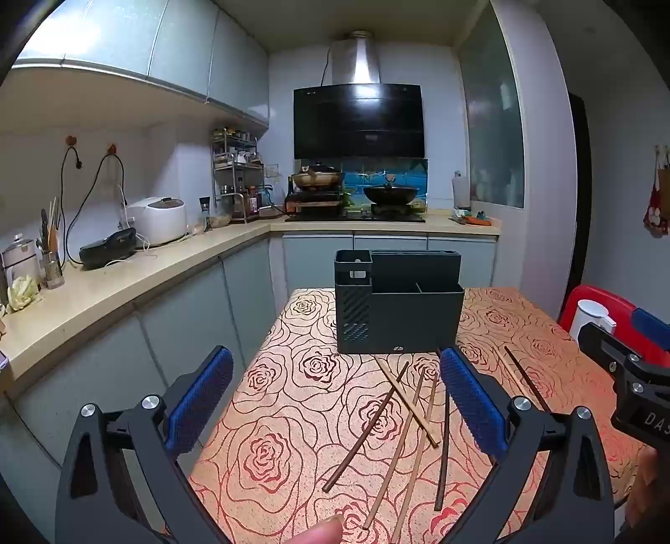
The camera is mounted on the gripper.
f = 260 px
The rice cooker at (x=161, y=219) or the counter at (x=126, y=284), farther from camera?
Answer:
rice cooker
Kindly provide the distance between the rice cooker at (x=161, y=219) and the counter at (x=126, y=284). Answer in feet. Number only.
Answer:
1.8
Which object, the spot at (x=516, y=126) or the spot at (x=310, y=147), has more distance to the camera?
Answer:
spot at (x=310, y=147)
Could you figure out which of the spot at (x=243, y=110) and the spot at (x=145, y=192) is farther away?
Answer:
spot at (x=243, y=110)
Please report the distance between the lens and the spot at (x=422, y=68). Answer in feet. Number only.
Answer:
4.3
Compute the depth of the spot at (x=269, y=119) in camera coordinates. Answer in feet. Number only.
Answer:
5.3
